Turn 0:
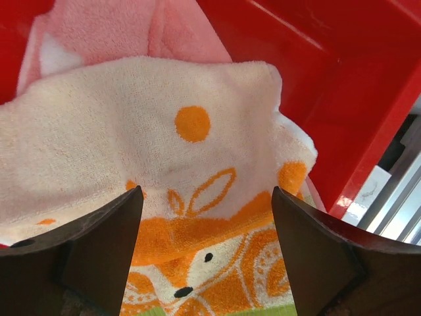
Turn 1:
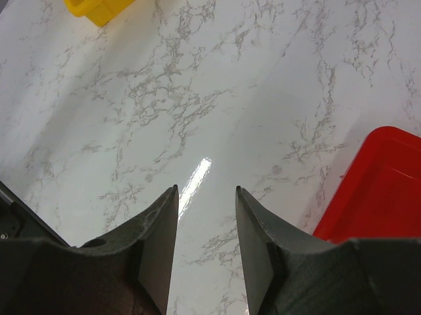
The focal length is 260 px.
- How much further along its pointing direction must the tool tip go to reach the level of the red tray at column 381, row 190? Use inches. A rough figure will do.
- around 4 inches
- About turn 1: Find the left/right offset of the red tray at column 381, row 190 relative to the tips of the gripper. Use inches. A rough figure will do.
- right 9 inches
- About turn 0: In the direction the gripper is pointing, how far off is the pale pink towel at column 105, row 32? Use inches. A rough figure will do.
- around 3 inches
